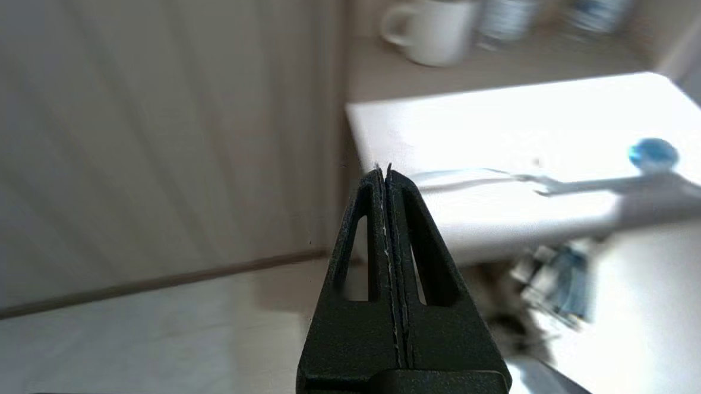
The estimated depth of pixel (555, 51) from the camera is 57 centimeters.
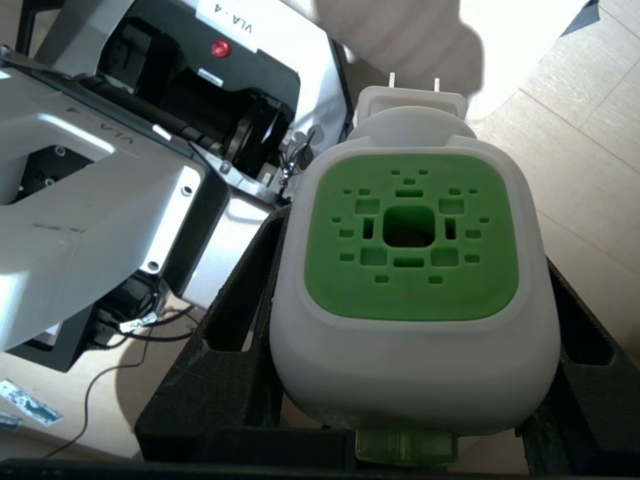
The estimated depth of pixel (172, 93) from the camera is 74 centimeters.
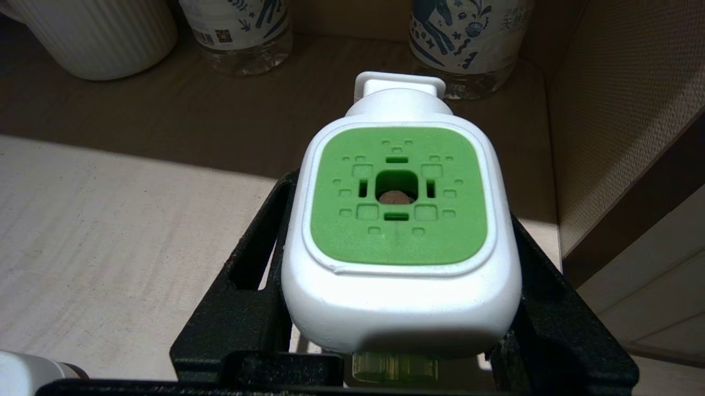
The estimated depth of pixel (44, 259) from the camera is 17 centimeters.
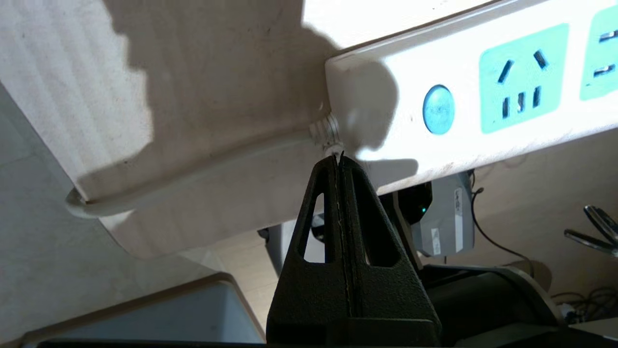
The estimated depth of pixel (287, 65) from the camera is 13 centimeters.
